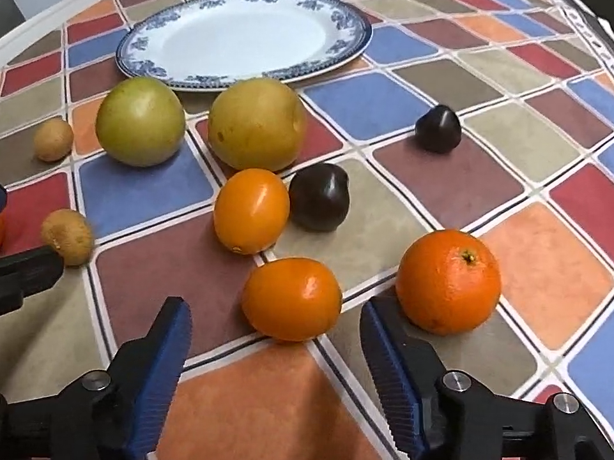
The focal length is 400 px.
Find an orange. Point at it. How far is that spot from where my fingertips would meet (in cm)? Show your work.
Where the fingertips would meet: pixel (278, 308), depth: about 12.9 cm
Orange: pixel (289, 296), depth: about 12.7 cm
Forward = object depth - fingertip depth = 12.7 - 12.9 = -0.2 cm
Right of the fingertips: about 0.3 cm
Down from the fingertips: about -0.4 cm
Total distance = sqrt(forward^2 + right^2 + down^2) = sqrt((-0.2)^2 + 0.3^2 + (-0.4)^2) = 0.5 cm
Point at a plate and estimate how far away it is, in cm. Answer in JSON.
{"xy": [207, 43], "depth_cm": 31.5}
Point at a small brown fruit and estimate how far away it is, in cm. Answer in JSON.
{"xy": [65, 228], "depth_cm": 15.6}
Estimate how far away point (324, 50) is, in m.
0.29
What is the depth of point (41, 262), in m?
0.12
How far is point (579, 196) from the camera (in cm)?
18.4
